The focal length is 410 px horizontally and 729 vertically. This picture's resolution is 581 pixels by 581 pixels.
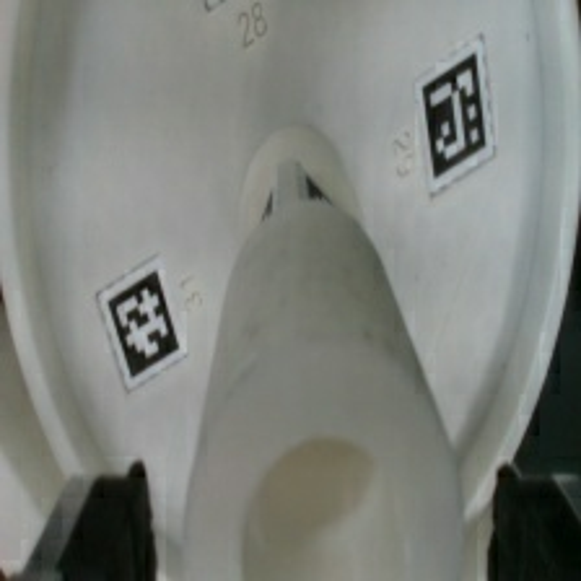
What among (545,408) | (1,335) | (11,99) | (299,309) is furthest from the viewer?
(545,408)

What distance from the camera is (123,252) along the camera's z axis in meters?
0.153

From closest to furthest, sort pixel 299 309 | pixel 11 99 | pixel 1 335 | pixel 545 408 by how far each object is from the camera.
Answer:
pixel 299 309, pixel 11 99, pixel 1 335, pixel 545 408

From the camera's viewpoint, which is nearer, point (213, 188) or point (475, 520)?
point (213, 188)

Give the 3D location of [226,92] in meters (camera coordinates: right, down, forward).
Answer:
(-0.024, -0.039, 0.145)

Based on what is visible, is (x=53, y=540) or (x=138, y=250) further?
(x=138, y=250)

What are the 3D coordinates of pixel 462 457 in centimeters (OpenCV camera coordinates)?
(7.3, 4.2, 17.8)

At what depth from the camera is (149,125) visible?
0.145m

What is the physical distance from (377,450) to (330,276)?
0.018m

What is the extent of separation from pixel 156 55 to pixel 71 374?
7.8cm

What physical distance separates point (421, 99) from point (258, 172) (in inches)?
2.42

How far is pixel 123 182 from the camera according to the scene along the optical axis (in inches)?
5.83

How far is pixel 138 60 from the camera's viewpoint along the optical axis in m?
0.141

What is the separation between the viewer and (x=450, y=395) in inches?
6.84

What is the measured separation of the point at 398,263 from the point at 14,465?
0.477ft

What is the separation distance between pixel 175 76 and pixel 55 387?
0.079 metres

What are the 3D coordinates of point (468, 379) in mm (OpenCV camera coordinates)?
(73, 22, 173)

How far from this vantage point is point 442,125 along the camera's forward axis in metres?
0.152

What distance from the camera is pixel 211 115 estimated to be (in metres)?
0.146

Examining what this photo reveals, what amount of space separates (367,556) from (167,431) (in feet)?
0.382

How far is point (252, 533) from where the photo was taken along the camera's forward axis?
0.227ft

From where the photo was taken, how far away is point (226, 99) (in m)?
0.145

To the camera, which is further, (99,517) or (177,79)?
(177,79)
